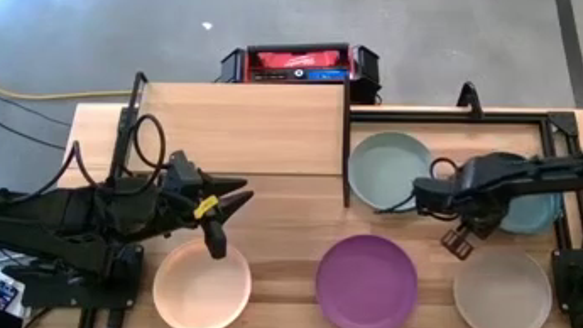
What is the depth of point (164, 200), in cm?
77.5
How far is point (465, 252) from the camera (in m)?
0.962
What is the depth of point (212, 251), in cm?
76.7
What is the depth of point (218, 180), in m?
0.834
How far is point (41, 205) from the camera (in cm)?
73.3
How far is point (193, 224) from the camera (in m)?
0.808
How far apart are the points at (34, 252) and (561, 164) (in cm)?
81.1
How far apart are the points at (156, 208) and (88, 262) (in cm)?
22.6
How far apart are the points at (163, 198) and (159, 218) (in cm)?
3.1
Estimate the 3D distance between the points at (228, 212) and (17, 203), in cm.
28.6
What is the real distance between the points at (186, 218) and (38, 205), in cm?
19.7
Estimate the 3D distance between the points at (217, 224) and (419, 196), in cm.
33.5
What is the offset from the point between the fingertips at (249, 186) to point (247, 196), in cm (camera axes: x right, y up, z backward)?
-0.1, -1.6, 1.3
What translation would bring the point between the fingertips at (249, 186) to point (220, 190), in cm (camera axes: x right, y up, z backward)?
-4.4, -0.5, 0.7
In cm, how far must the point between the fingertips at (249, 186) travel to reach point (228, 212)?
5.3
